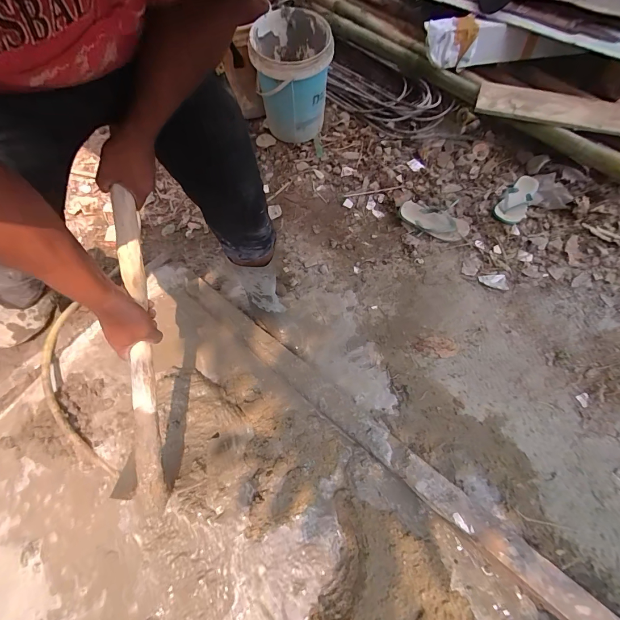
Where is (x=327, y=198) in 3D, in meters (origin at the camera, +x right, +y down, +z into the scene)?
(0.073, -0.457, 1.343)

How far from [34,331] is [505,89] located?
1.936m

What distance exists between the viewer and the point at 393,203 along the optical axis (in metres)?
1.303

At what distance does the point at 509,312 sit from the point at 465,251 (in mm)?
272

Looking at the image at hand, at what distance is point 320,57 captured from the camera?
1.194 meters

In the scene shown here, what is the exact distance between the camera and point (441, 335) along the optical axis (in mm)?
1090

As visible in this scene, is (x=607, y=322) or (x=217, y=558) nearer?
(x=217, y=558)

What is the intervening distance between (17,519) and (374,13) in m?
2.429

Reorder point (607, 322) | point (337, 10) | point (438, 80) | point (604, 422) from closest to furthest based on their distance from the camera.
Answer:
1. point (604, 422)
2. point (607, 322)
3. point (438, 80)
4. point (337, 10)

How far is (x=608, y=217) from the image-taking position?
121.3 centimetres

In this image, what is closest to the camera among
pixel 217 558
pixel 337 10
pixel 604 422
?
pixel 217 558

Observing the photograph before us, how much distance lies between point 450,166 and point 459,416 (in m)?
1.037

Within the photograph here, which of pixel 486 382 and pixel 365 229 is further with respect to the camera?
pixel 365 229

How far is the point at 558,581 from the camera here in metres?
0.710

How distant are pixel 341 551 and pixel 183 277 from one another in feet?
2.879

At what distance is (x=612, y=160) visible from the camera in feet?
4.135

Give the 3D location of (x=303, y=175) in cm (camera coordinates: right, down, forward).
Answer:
(-2.8, -57.9, 141.2)

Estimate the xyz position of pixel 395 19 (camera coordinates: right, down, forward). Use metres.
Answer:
(0.441, -1.500, 1.692)

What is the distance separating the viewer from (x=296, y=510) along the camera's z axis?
0.812 metres

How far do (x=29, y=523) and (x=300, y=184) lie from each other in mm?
1366

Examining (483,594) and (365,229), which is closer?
(483,594)

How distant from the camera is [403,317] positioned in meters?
1.122

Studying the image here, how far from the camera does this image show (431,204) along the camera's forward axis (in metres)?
1.299
